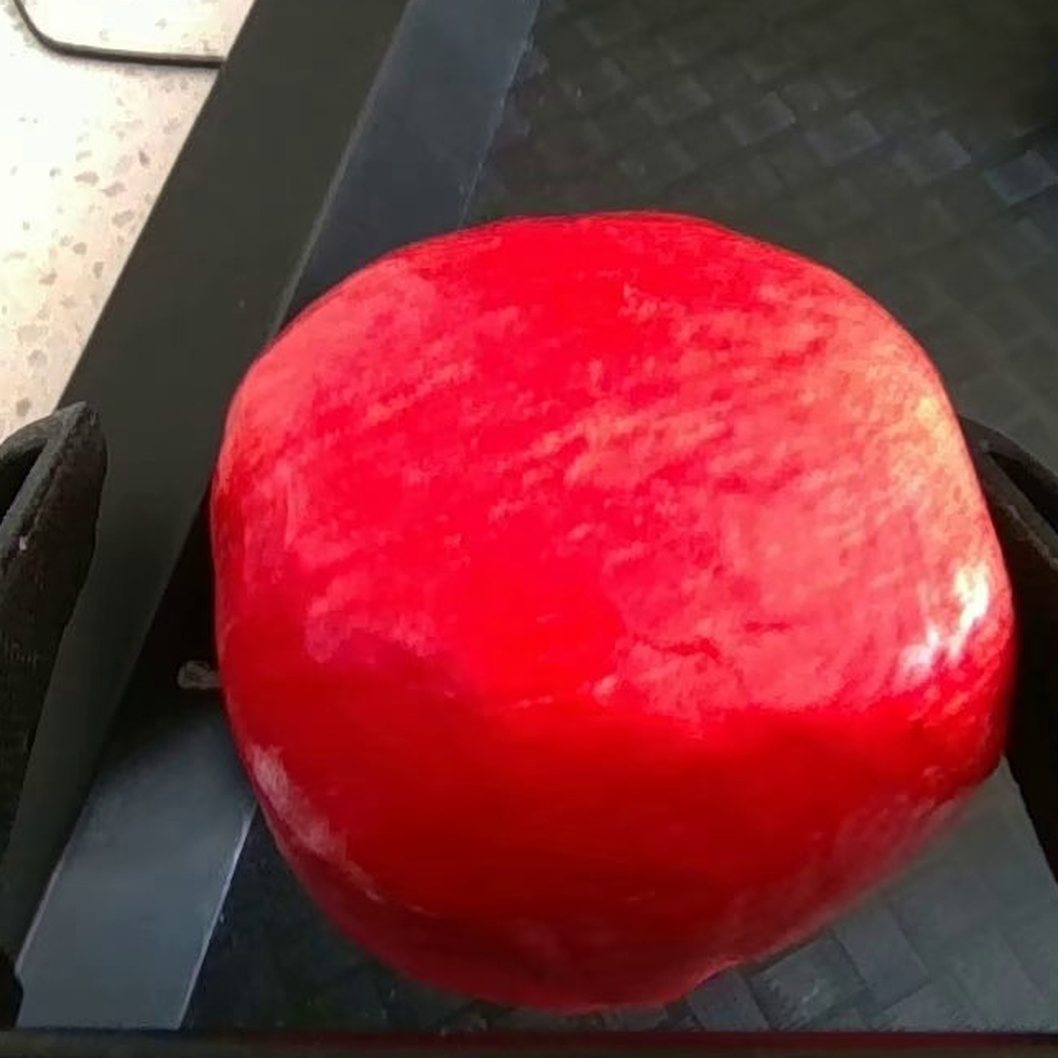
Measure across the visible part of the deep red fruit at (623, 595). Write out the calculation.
Actual size ≈ 6.7 cm
Opposite edges: (231, 722), (978, 481)
Size in the image = √((978 - 231)² + (722 - 481)²) = 785 px
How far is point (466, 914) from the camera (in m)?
0.079
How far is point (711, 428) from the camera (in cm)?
8.6
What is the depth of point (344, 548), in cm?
8.7
